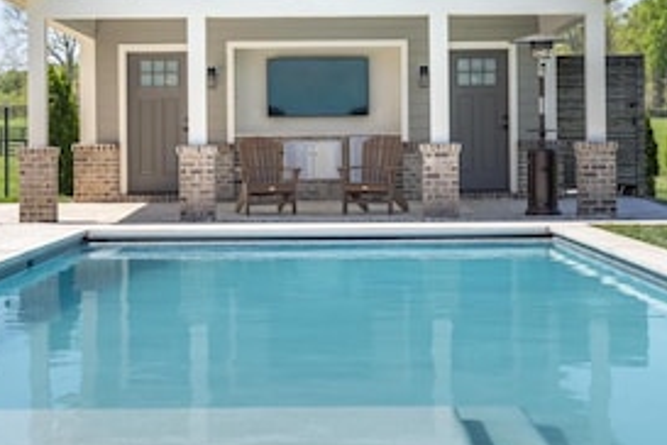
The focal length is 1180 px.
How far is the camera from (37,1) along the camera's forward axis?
12691 millimetres

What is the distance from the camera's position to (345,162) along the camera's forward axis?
15.0 metres

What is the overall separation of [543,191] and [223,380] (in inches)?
295

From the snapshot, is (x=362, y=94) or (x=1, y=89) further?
(x=1, y=89)

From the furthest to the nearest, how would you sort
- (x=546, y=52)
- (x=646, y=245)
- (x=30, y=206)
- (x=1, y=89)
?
1. (x=1, y=89)
2. (x=546, y=52)
3. (x=30, y=206)
4. (x=646, y=245)

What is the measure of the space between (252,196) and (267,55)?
3242 mm

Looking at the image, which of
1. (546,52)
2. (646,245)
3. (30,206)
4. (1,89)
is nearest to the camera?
(646,245)

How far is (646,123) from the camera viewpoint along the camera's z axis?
702 inches

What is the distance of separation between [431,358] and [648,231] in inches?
210

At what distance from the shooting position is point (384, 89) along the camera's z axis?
636 inches

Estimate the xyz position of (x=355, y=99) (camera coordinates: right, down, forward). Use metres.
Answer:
(0.30, -1.69, 15.98)

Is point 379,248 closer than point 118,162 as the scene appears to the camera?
Yes

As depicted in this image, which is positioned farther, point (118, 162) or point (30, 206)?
point (118, 162)

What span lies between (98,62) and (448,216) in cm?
595

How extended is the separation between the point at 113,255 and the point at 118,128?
5.39 metres

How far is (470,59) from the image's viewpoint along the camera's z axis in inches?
635

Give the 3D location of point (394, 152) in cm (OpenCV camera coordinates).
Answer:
(73, -83, 1398)

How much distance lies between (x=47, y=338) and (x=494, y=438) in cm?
343

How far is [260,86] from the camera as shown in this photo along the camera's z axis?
52.9 ft

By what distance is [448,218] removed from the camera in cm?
1281

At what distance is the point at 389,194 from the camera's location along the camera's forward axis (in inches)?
521

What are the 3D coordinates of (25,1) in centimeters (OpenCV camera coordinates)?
(-343, -246, 1289)

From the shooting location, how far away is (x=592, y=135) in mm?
13045
